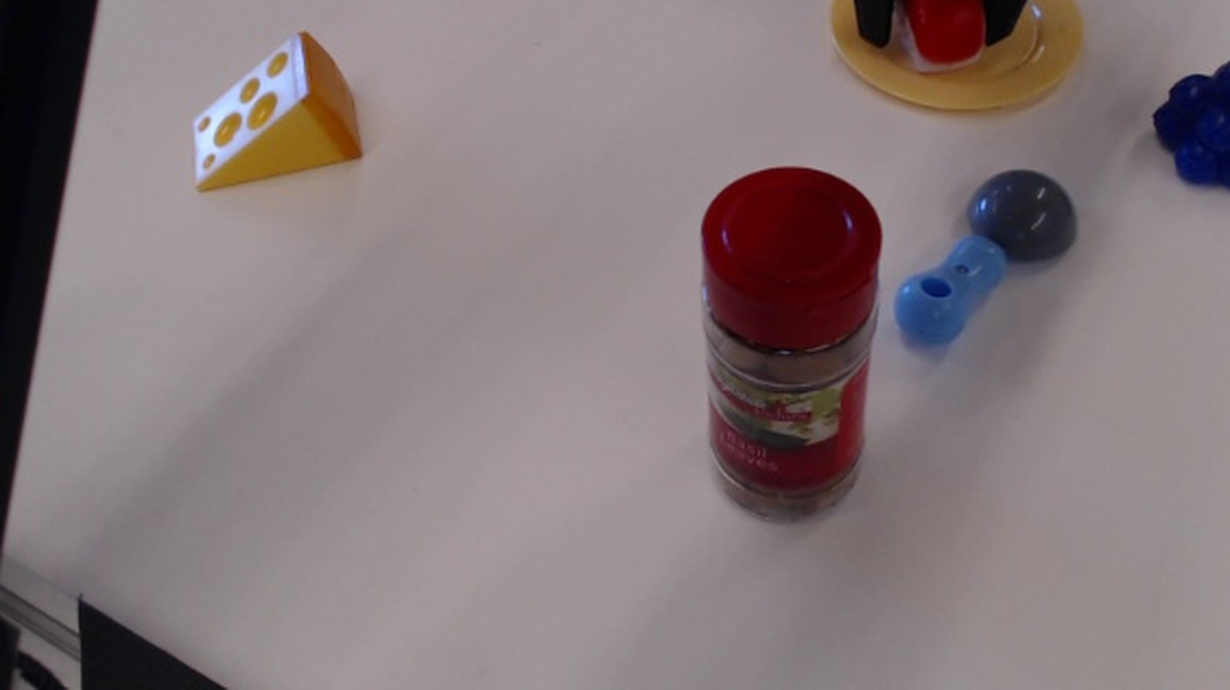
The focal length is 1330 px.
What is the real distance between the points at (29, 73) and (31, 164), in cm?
1.2
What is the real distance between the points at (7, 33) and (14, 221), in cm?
2.4
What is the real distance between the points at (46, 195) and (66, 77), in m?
0.015
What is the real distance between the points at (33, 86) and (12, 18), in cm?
0.9
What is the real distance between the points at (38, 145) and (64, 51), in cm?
1.2
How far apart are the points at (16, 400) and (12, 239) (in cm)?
2.4
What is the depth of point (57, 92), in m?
0.158
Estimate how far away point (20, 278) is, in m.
0.164
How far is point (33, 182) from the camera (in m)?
0.160
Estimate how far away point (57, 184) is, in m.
0.163
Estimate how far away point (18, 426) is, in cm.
17.2
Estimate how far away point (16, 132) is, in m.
0.155
